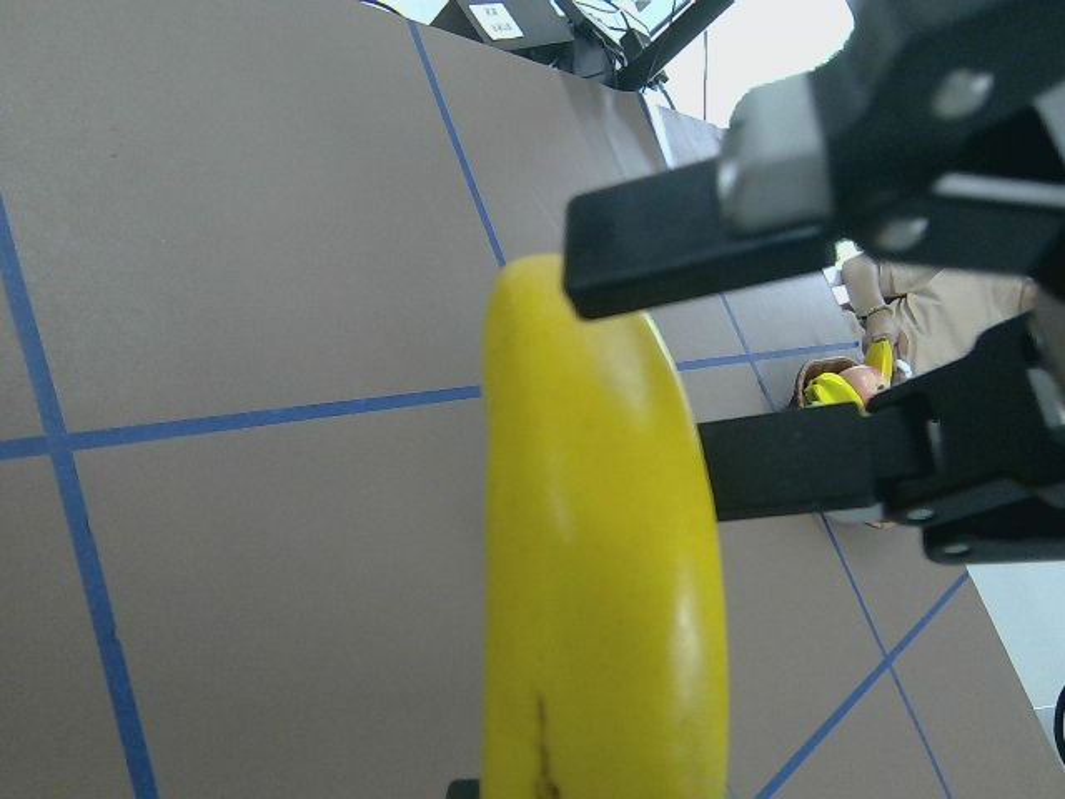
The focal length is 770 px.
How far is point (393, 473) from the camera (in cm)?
53.6
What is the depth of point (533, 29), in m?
1.02
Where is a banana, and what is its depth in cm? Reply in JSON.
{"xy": [604, 665], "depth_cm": 13.7}
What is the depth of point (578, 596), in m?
0.14
